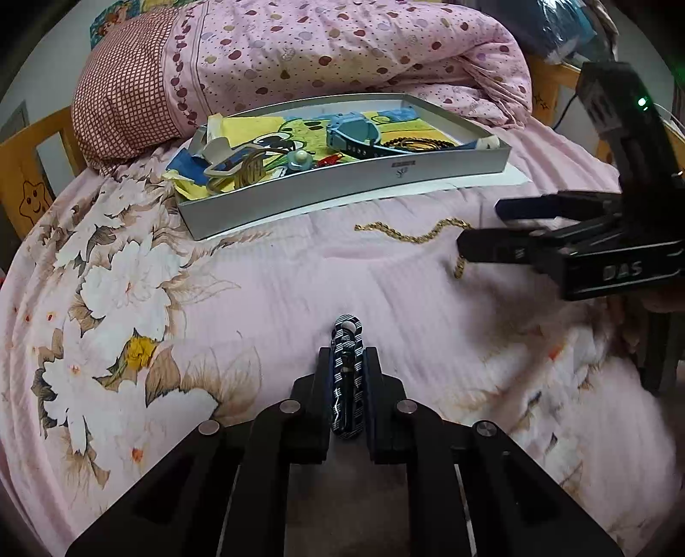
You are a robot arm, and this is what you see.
* **the spot at [395, 225] distance from viewpoint:** 187 millimetres
* **farther target (the spot at [171, 260], the spot at [201, 192]):** the spot at [201, 192]
* **the spot at [241, 90] depth:** 304 millimetres
* **Distance (the spot at [395, 225], the spot at [454, 289]):** 67 millimetres
* **distance camera to the spot at [349, 205]:** 204 millimetres
* **distance camera to the spot at [461, 351]:** 121 millimetres
